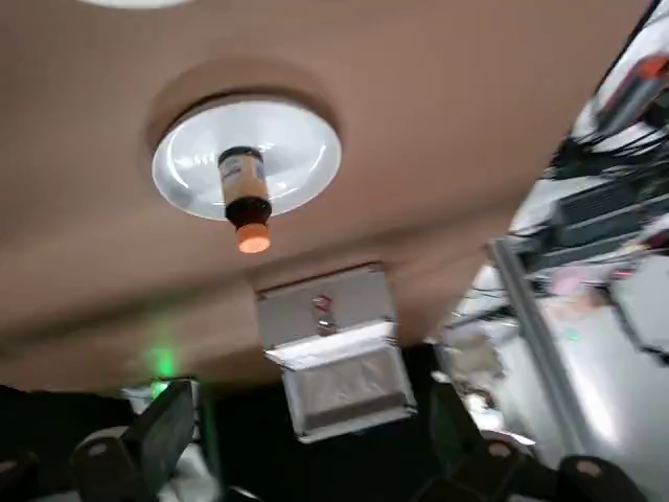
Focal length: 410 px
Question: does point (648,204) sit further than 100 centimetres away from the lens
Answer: no

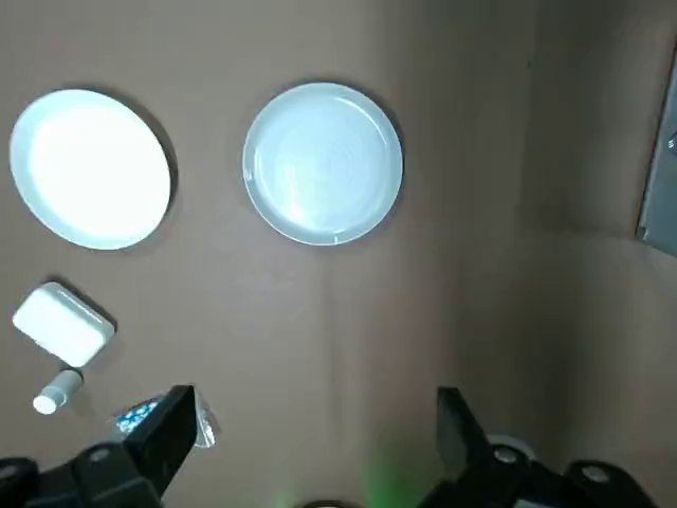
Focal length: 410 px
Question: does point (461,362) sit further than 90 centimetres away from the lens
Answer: no

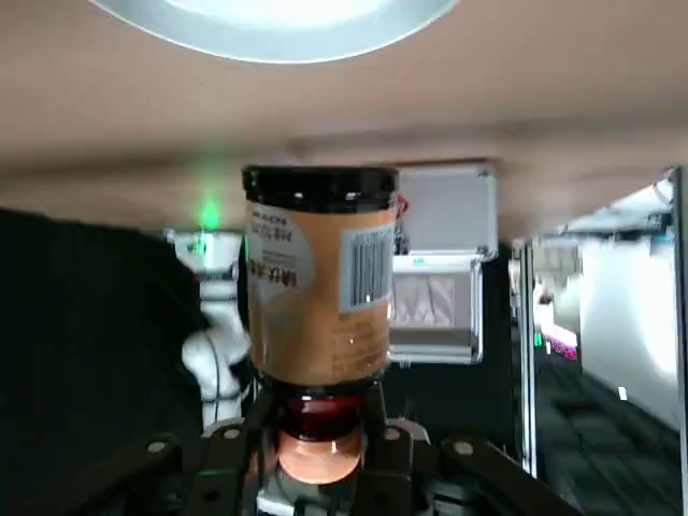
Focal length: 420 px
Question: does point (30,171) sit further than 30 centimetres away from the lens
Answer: yes

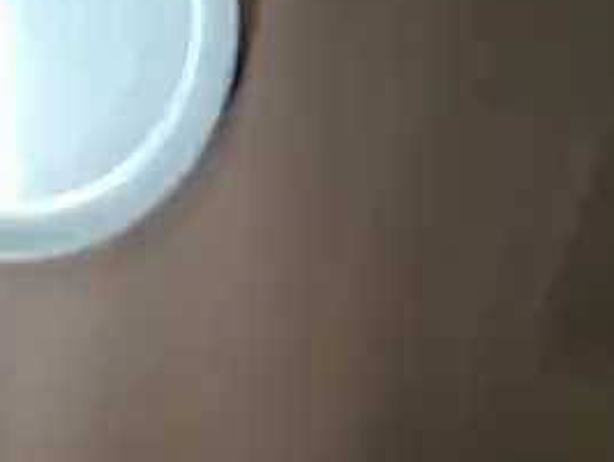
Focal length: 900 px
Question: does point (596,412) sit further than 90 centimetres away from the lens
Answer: no

